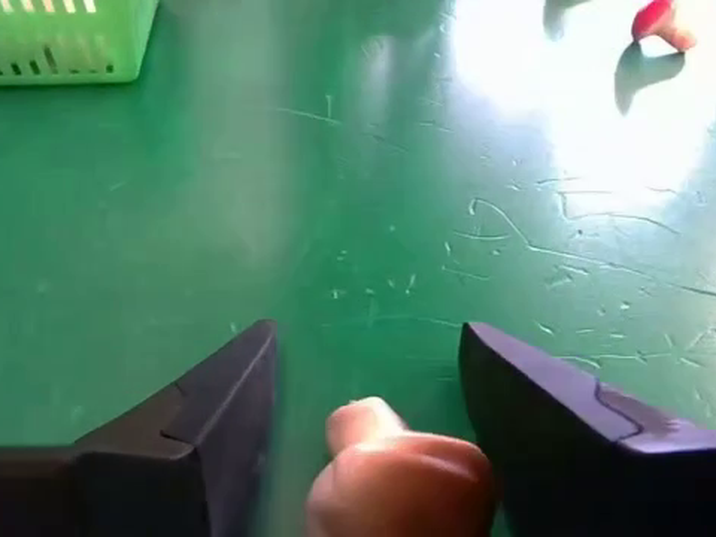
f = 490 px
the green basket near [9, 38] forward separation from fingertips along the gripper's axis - 4.2 inches
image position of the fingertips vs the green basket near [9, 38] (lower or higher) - lower
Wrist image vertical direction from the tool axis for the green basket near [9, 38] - up
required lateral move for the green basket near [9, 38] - left
